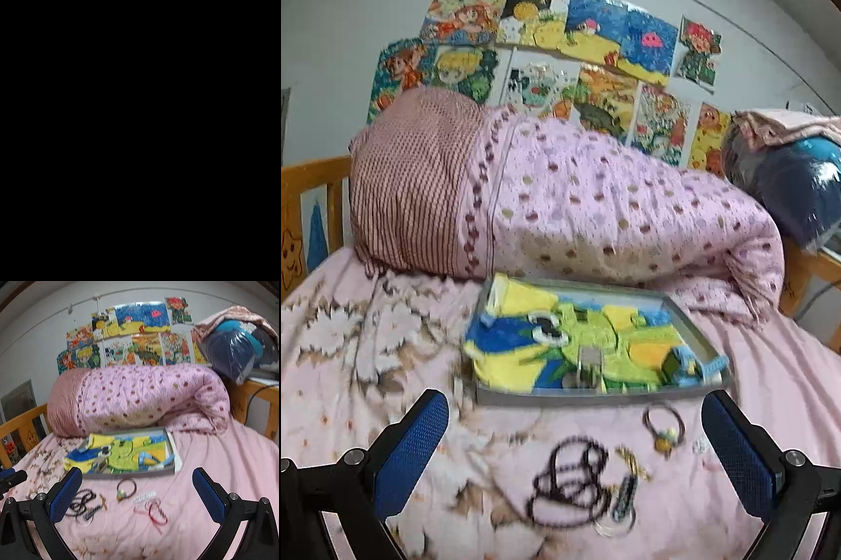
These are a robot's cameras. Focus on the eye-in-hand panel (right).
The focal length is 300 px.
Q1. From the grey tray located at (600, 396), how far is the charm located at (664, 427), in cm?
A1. 8.7cm

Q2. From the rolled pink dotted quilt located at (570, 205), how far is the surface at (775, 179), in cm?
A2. 53.1cm

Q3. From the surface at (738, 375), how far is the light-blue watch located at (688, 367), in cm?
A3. 12.8cm

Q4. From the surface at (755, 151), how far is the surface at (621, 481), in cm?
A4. 81.9cm

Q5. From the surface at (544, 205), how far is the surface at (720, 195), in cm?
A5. 34.8cm

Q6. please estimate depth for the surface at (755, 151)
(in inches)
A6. 25.0in

